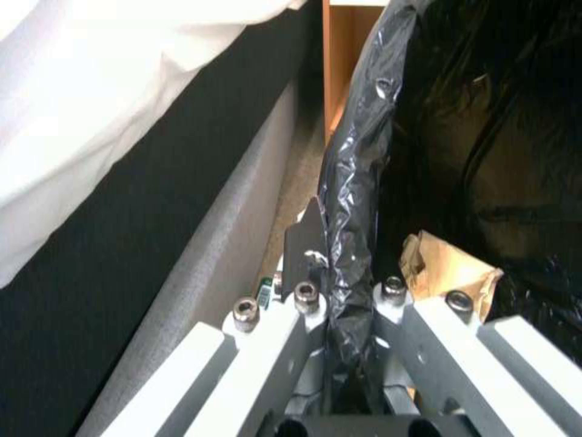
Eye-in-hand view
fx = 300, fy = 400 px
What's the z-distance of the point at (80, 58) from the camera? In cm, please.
The camera is 15.6 cm from the point at (80, 58).
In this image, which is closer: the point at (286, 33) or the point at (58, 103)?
That would be the point at (58, 103).
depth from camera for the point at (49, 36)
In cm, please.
Depth: 13.9 cm.
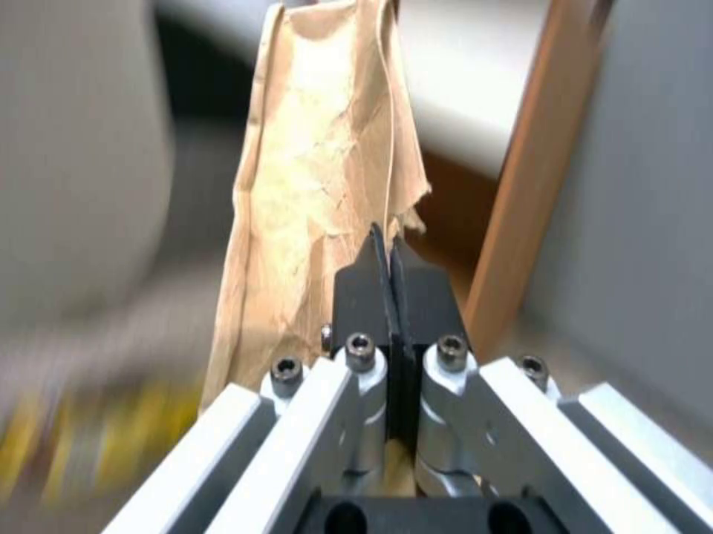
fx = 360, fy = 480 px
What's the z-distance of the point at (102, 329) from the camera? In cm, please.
The camera is 42.9 cm from the point at (102, 329).
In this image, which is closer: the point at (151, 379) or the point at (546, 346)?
That would be the point at (151, 379).
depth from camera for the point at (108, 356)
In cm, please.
Depth: 40.3 cm.
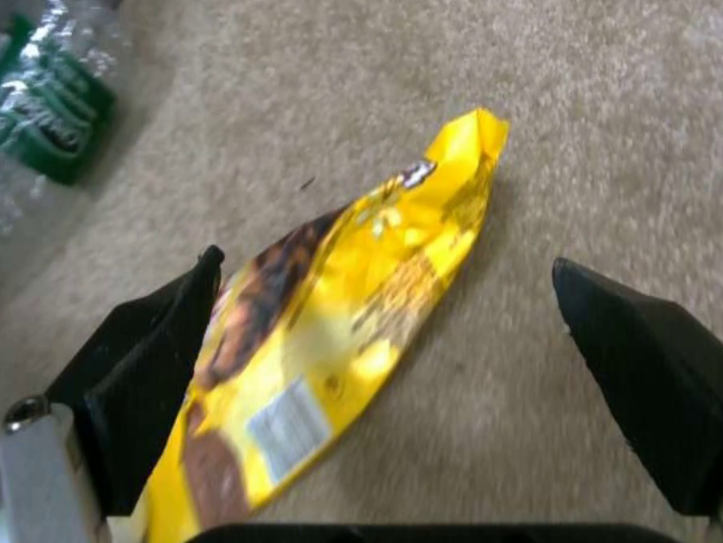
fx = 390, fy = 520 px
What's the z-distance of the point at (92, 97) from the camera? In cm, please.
The camera is 24.4 cm from the point at (92, 97).
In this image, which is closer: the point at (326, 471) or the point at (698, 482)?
That would be the point at (698, 482).
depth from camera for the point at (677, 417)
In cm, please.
Depth: 7.5 cm.
